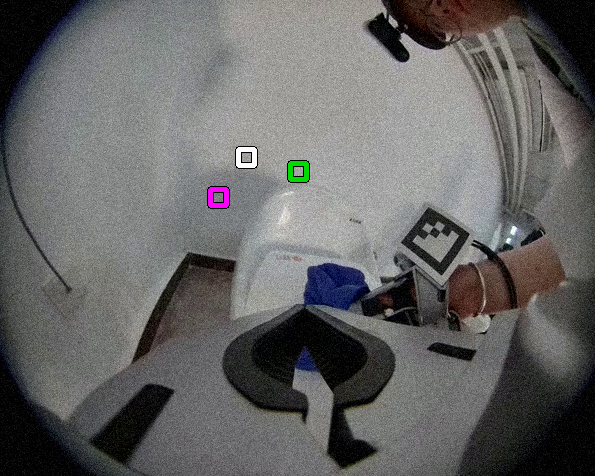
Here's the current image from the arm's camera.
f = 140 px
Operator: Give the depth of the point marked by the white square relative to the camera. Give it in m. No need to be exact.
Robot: Its depth is about 0.54 meters.
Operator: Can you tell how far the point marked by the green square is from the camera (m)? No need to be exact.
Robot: Close to 0.62 meters.
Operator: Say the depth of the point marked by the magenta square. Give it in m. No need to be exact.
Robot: 0.60 meters from the camera.
